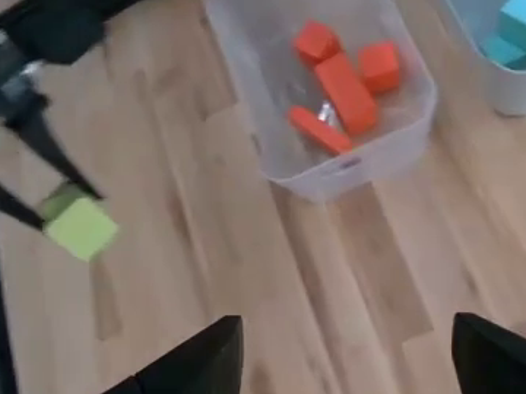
Q: Suppose a person claims the green block at (81, 228) is farther from the lens than the red-orange rectangular block at (347, 91). Is that person wrong or right?
A: wrong
Q: Wiping the photo from its right edge toward its left edge, which gets reached sooner, the green block at (81, 228) or the red-orange rectangular block at (347, 91)?
A: the red-orange rectangular block
Q: To close the sideways distance to the green block at (81, 228), should the arm shift right or left as seen by the wrist camera?
A: left
Q: Compared with the red-orange rectangular block at (347, 91), does the green block at (81, 228) have more room between it and the photo's top edge?
A: yes
Q: If someone viewed this photo upside down, would the green block at (81, 228) look higher than the red-orange rectangular block at (347, 91) to them?
A: yes
Q: Would a depth camera at this viewpoint give the green block at (81, 228) a greater depth reading than the red-orange rectangular block at (347, 91)?
A: no
